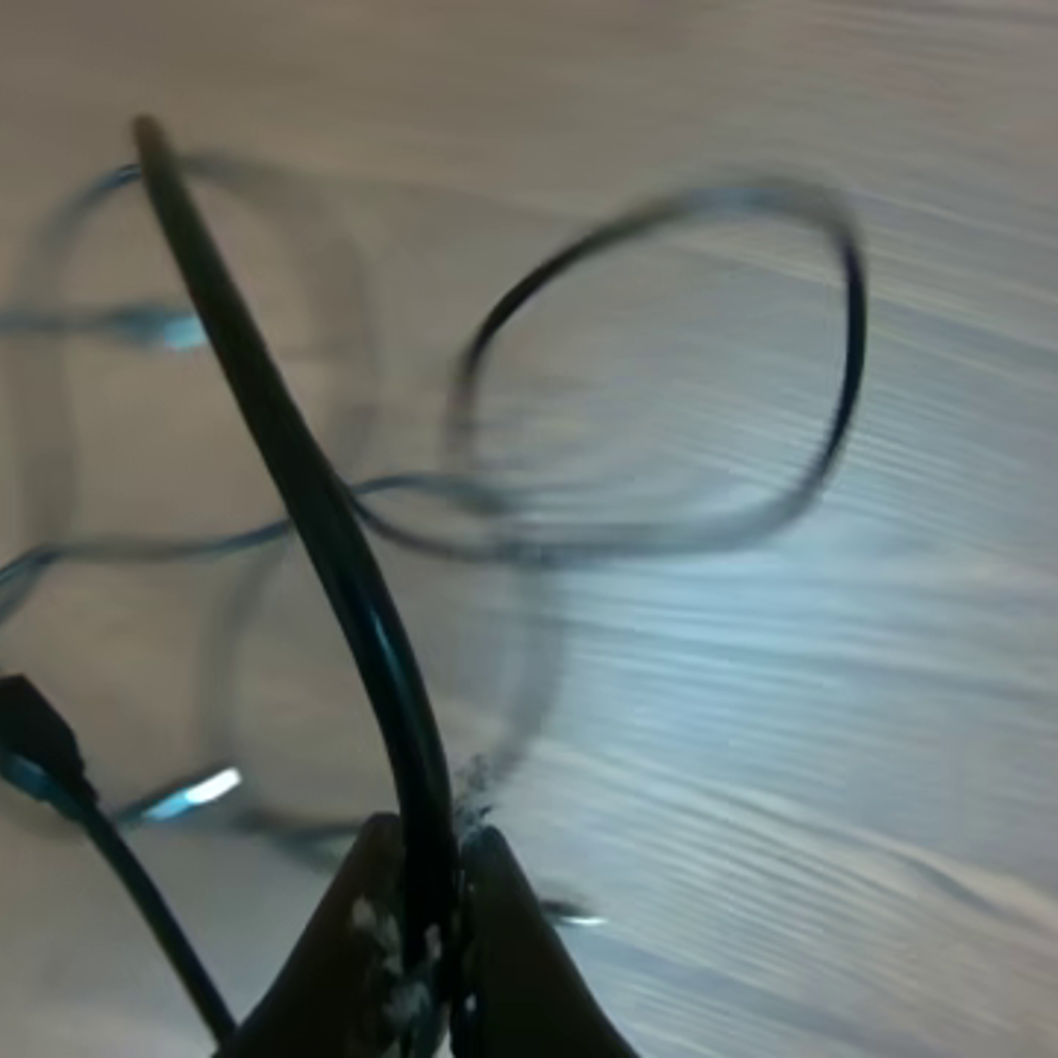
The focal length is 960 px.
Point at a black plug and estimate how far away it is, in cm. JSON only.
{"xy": [13, 721], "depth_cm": 39.7}
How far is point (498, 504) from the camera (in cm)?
39.8
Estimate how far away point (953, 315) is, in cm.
39.7
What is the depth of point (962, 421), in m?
0.393
